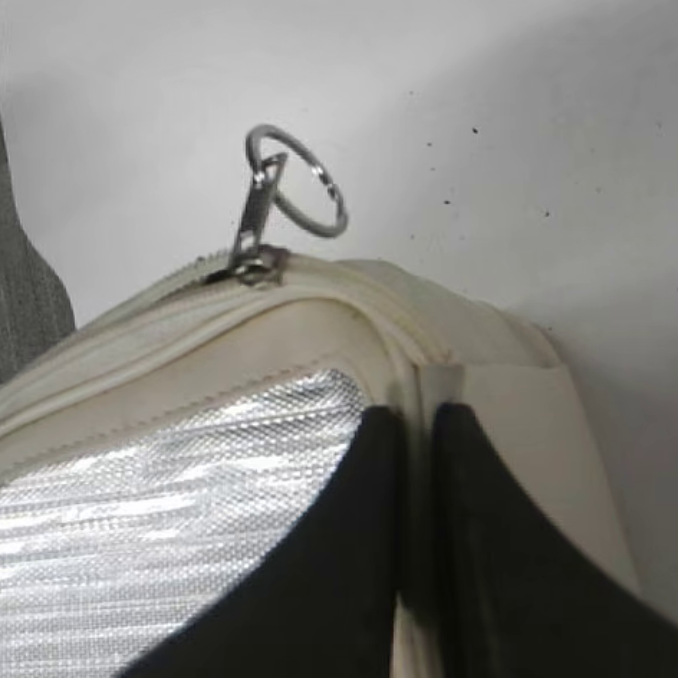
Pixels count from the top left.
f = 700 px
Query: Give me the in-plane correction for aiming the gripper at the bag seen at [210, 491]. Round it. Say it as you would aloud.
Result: left four centimetres, then down one centimetre
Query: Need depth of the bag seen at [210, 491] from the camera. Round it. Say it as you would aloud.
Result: thirteen centimetres
